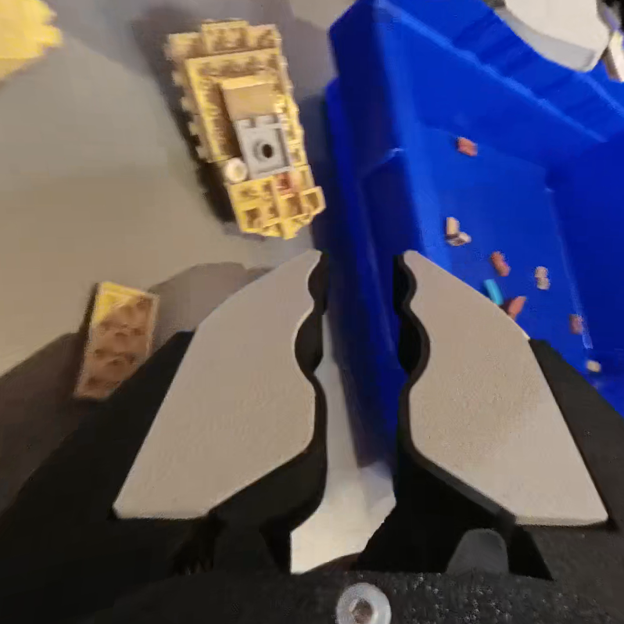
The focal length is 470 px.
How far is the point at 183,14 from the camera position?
0.176 m

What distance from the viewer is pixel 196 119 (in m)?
0.159

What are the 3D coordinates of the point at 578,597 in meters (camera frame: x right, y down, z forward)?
(0.032, 0.034, 0.054)

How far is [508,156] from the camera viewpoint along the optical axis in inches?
13.38

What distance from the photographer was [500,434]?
73mm

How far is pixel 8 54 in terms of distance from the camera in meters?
0.111

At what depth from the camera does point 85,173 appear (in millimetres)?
144

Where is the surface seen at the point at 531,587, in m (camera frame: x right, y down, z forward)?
(0.025, 0.031, 0.052)

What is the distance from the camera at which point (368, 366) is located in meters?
0.206

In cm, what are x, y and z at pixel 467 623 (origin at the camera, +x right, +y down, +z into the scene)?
(1.7, 3.3, 5.0)

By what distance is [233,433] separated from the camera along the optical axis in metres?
0.077

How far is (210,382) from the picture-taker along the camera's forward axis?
8.6 cm
